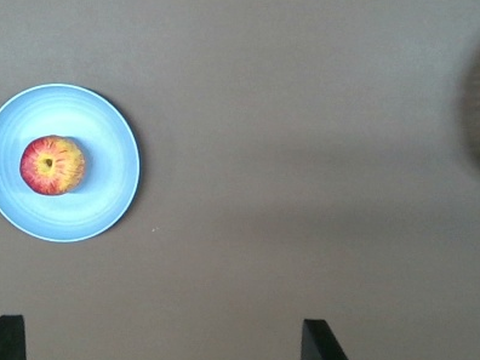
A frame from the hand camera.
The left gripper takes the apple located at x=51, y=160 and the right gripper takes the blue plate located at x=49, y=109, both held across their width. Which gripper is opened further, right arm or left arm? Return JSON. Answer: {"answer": "right arm"}
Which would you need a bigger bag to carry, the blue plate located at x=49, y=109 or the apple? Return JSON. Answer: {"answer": "the blue plate"}
